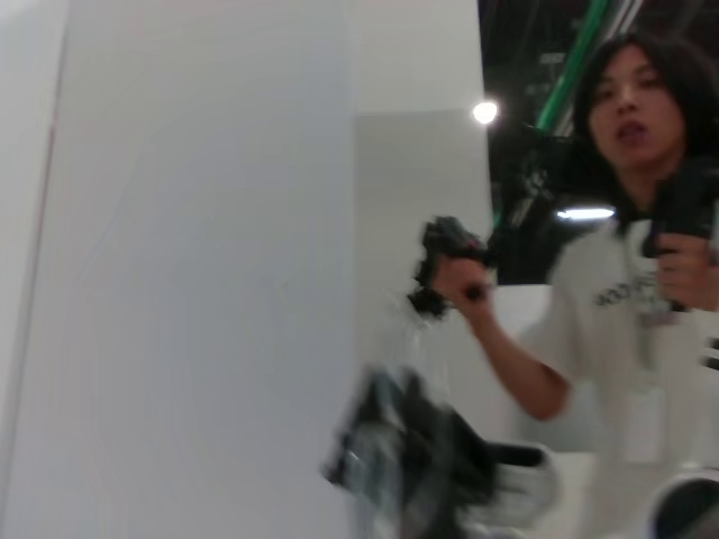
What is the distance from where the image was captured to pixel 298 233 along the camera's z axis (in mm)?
911

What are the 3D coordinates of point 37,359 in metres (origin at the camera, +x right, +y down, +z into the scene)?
(-0.379, 0.106, 0.834)

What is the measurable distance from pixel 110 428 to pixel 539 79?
4526 millimetres

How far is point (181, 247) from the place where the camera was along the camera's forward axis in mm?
894

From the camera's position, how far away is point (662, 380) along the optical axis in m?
1.009

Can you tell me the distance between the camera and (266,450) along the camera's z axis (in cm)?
81.9

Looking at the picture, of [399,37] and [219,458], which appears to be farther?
[399,37]

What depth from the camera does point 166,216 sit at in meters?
0.906

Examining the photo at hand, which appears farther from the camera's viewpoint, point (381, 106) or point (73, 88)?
point (381, 106)

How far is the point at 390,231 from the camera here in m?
2.017

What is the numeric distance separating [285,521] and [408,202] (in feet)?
4.517

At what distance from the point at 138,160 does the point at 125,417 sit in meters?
0.342

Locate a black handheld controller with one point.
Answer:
(448,236)

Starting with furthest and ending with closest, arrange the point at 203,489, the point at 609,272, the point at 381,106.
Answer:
the point at 381,106, the point at 609,272, the point at 203,489

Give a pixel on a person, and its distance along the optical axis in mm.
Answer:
(629, 225), 1105 mm

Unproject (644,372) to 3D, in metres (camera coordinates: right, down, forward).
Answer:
(0.437, 0.149, 1.033)

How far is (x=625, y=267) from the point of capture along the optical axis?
1.088m

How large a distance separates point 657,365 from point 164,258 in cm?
72.2

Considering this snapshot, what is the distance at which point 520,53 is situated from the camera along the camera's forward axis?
463.4cm
